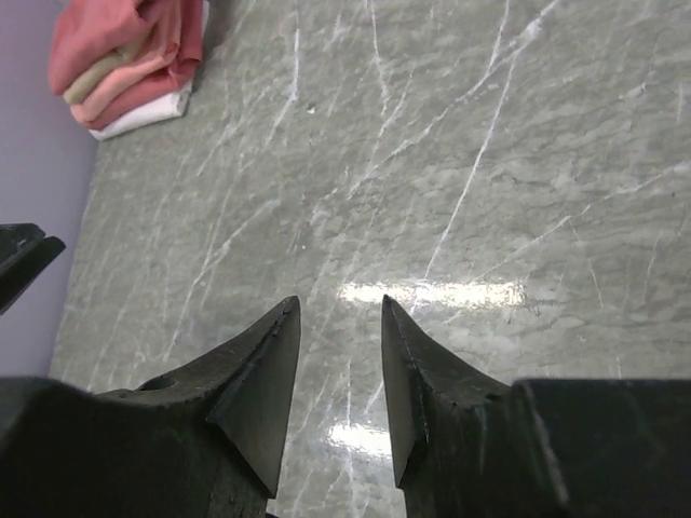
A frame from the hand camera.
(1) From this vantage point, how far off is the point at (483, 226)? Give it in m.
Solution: About 0.339m
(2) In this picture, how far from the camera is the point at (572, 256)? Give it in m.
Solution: About 0.298m
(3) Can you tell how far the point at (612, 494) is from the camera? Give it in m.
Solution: About 0.029m
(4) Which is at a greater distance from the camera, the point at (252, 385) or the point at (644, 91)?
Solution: The point at (644, 91)
